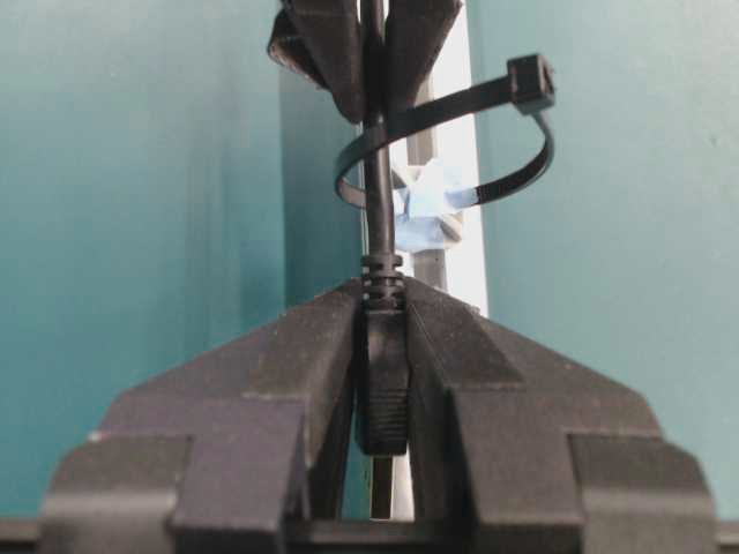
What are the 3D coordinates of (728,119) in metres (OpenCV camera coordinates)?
(0.115, -0.047, 0.225)

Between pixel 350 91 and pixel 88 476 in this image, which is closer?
pixel 88 476

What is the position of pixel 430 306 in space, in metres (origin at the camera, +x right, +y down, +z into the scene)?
(0.013, 0.006, 0.128)

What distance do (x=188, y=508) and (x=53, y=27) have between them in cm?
19.7

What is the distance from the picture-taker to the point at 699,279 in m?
0.22

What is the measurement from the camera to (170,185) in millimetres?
213

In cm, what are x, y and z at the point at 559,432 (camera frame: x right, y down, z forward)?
(2.0, 1.6, 7.2)

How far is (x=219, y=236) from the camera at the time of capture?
21.1cm

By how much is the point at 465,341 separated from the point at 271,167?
0.13 m

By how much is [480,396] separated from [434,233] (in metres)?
0.10

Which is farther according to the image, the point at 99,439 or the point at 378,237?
the point at 378,237

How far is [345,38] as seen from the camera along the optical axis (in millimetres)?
144

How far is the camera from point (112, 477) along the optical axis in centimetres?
6.6

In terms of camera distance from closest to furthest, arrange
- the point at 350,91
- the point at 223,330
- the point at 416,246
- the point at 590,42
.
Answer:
the point at 350,91
the point at 416,246
the point at 223,330
the point at 590,42

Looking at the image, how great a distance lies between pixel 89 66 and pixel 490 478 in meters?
0.19

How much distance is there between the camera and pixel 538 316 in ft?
0.70

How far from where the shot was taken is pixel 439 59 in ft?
0.62

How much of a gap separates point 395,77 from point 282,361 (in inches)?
3.16

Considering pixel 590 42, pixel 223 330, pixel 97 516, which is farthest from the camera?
pixel 590 42

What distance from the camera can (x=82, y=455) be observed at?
6.9 cm

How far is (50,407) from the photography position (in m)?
0.20
